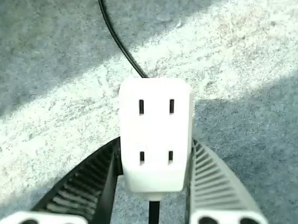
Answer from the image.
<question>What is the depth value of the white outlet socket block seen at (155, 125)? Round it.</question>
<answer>about 11 cm</answer>
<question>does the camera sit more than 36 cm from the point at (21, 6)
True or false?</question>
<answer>false</answer>
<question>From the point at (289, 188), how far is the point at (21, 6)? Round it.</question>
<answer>about 27 cm</answer>
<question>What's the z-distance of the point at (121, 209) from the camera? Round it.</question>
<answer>about 22 cm</answer>
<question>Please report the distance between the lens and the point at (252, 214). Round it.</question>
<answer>about 8 cm</answer>
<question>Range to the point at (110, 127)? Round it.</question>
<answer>about 21 cm</answer>
